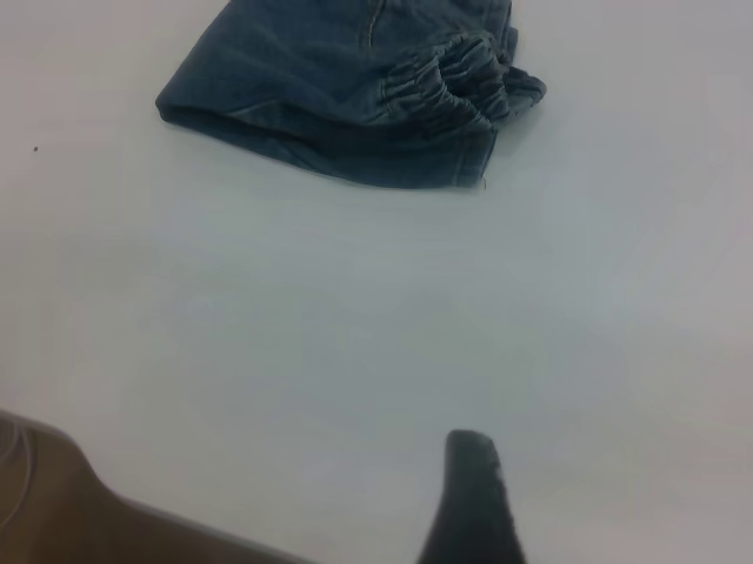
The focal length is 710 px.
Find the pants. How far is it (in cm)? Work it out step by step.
Pixel: (319, 82)
Opposite edges: (159, 94), (544, 94)
Size in the image = 544 - 159 = 385 px
Physical size ≈ 29.2 cm
Depth = focal length * physical size / size in the image = 710 * 29.2 / 385 = 53.8 cm
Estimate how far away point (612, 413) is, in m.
0.438
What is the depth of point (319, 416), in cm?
43.6
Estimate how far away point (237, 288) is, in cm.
48.5
